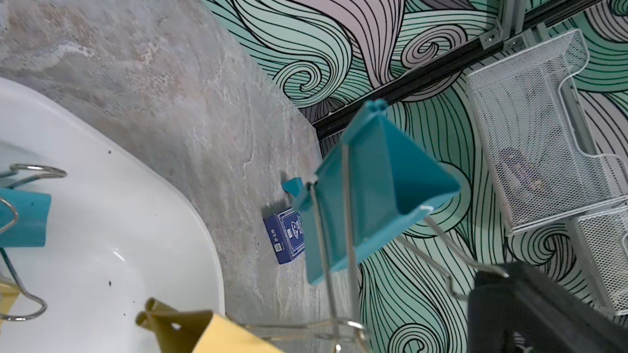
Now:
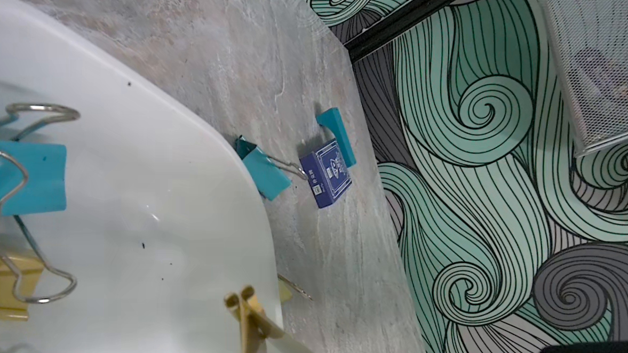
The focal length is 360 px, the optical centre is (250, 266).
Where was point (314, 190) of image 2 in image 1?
[275, 248]
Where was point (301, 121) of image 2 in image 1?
[267, 186]
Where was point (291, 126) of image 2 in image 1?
[257, 190]
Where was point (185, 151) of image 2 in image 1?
[153, 206]
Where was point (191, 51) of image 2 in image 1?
[170, 122]
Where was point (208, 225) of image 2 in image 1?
[169, 269]
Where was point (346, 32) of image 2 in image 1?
[314, 114]
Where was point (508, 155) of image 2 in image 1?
[451, 230]
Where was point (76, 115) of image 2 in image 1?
[63, 174]
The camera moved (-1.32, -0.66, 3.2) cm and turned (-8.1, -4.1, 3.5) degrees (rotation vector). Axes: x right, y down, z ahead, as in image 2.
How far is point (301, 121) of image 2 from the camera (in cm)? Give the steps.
Same point in image 1: (267, 186)
Lens distortion: small, but non-square pixels can throw off triangulation
Depth by eye ≈ 43.4 cm
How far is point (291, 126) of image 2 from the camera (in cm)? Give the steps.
Same point in image 1: (257, 190)
Lens distortion: small, but non-square pixels can throw off triangulation
Depth by eye ≈ 40.9 cm
